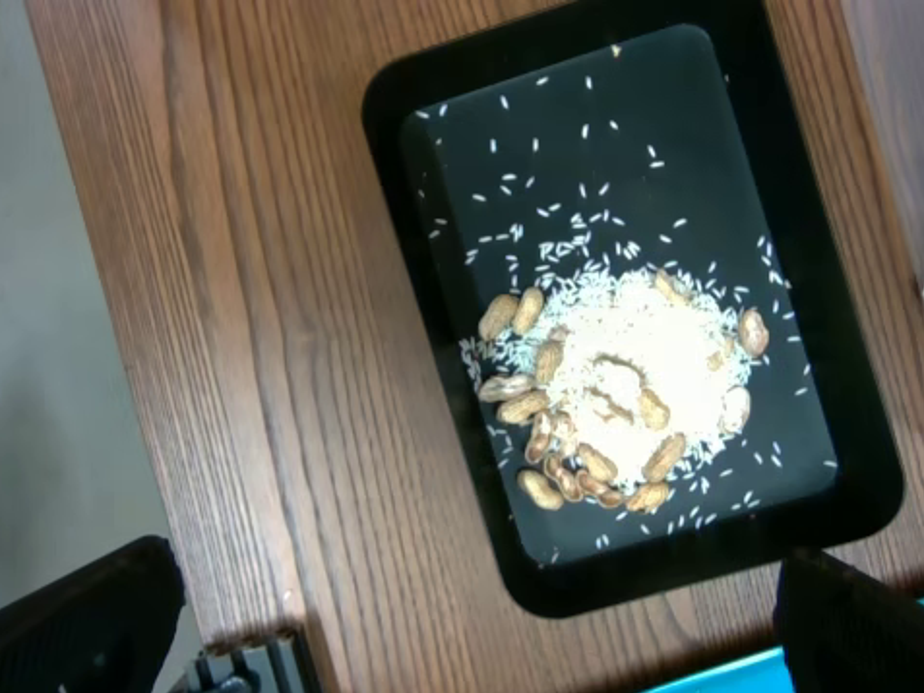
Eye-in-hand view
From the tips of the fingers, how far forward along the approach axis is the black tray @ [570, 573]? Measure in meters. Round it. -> About 0.17 meters, forward only.
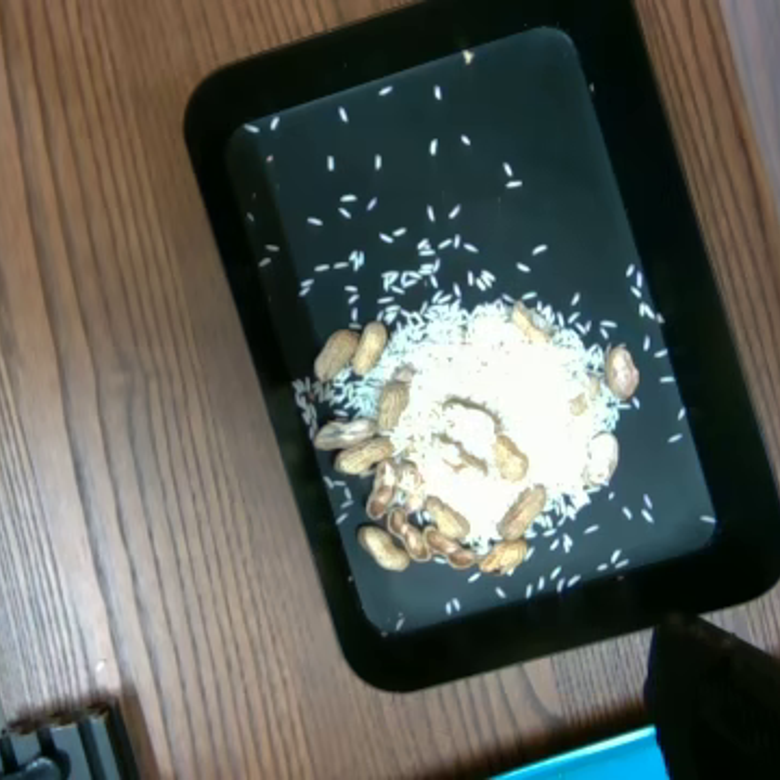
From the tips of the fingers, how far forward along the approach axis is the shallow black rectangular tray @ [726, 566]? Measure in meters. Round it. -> About 0.18 meters, forward only.
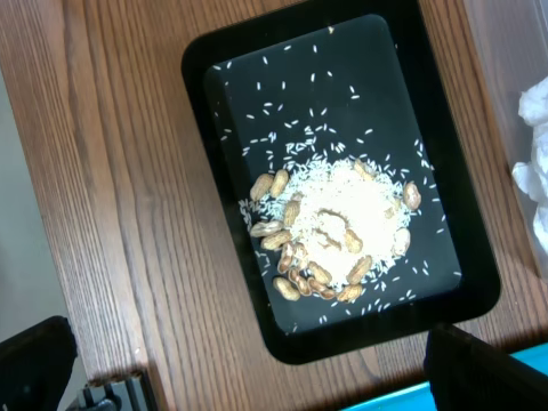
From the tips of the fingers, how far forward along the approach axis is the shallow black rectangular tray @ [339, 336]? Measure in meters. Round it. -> About 0.17 meters, forward only.
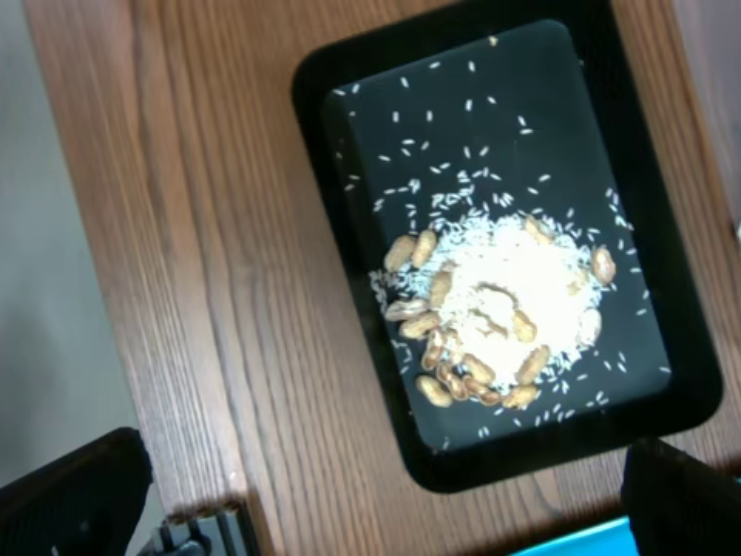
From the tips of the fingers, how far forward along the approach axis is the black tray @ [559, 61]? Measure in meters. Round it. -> About 0.28 meters, forward only.
